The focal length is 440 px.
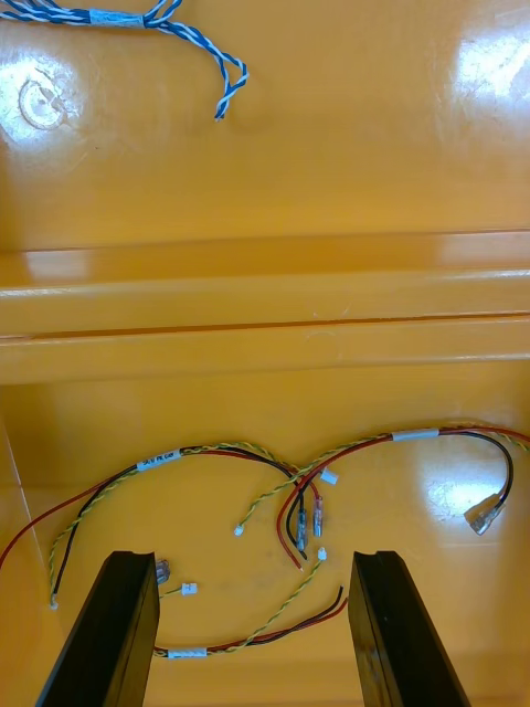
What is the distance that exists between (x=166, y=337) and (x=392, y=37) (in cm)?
14.3

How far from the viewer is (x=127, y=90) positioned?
16.9 centimetres

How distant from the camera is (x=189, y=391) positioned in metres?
0.212

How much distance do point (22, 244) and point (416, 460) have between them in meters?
0.217

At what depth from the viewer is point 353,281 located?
13.2 cm

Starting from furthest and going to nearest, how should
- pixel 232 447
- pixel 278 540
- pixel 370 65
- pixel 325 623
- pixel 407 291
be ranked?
1. pixel 325 623
2. pixel 278 540
3. pixel 232 447
4. pixel 370 65
5. pixel 407 291

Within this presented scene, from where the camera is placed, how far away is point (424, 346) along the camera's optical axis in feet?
0.457

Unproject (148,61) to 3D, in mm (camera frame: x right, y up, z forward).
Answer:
(-41, 112, 166)

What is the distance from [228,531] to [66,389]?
4.57 inches

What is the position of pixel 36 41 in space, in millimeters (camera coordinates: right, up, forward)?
(-83, 118, 163)

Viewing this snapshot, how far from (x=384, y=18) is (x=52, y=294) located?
0.157 m

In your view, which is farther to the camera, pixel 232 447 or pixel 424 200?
pixel 232 447

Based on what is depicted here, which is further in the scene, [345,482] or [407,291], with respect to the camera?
[345,482]

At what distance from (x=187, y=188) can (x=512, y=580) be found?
285mm

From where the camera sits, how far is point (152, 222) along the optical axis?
18.6 centimetres

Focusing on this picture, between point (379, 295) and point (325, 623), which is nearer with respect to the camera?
point (379, 295)

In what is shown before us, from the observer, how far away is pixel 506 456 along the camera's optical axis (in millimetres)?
228

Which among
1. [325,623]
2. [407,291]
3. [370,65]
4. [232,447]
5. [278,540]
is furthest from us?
[325,623]

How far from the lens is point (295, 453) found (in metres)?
0.225

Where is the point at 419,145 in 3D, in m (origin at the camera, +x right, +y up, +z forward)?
(0.067, 0.085, 0.177)

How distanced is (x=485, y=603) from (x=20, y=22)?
37.3 cm

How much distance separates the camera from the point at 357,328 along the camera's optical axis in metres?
0.137

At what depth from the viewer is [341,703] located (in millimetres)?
292
